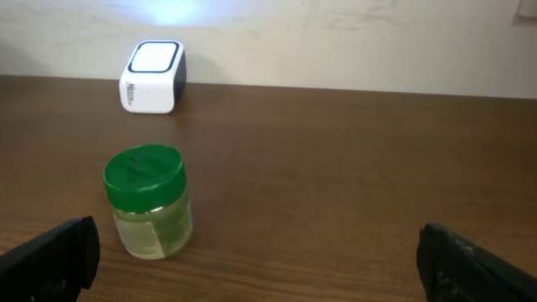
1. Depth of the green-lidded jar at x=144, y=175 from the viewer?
Roughly 262 mm.
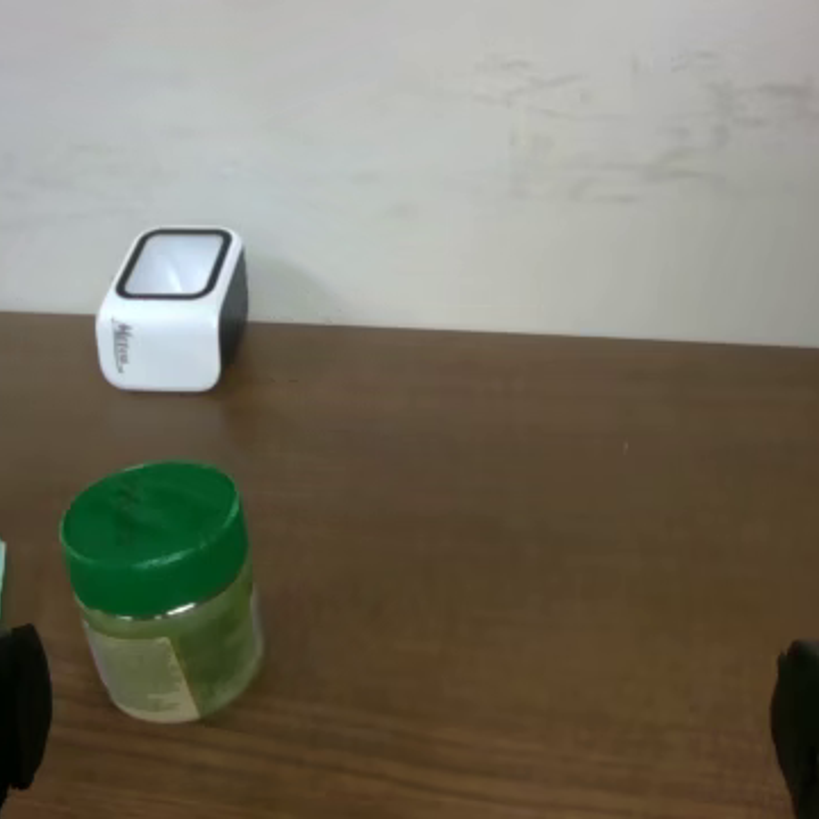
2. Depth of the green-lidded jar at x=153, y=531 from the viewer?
Roughly 262 mm.
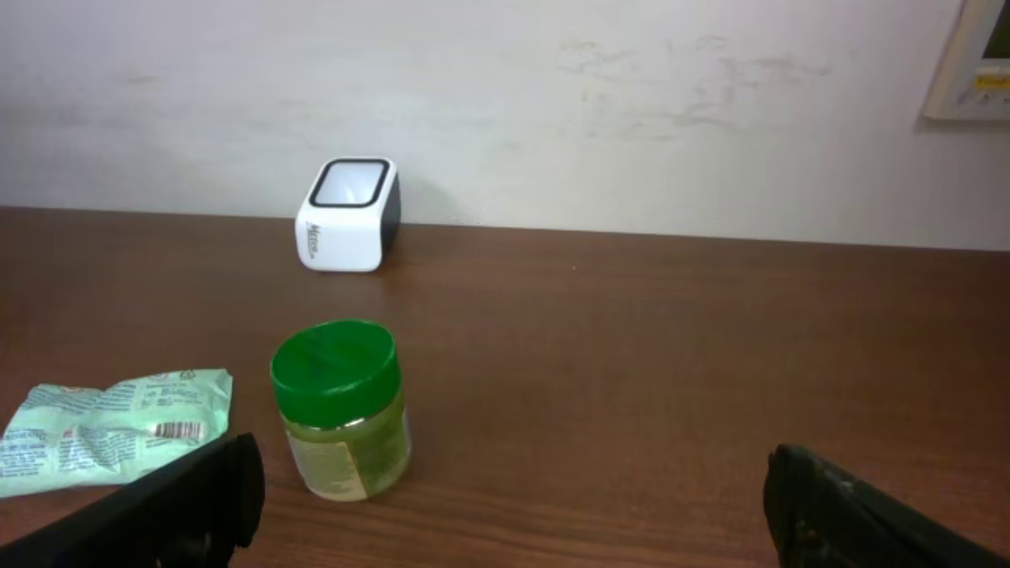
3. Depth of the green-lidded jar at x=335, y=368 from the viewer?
Roughly 261 mm.
